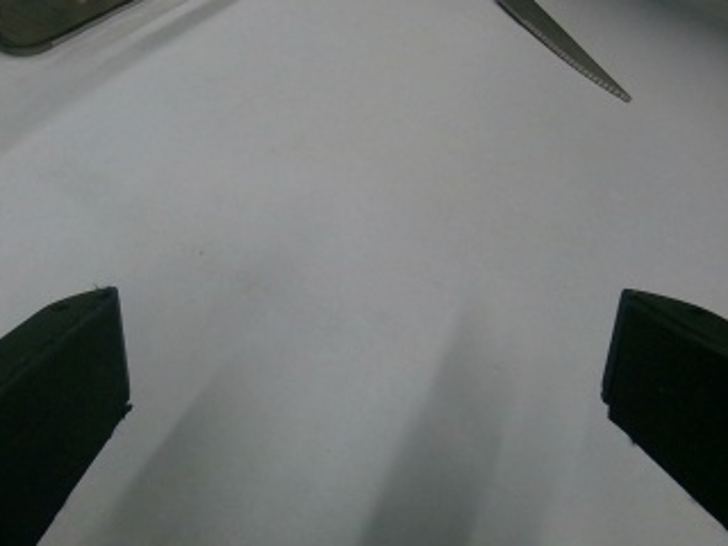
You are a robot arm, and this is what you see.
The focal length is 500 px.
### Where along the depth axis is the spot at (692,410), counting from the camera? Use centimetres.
Approximately 7.6 centimetres

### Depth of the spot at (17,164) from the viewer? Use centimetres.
Approximately 14.4 centimetres

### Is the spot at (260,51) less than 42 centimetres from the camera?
Yes

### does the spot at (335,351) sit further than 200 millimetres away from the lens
No

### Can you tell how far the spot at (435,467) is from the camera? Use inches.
Approximately 4.8 inches

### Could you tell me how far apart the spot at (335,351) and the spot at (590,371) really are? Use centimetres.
Approximately 7.5 centimetres

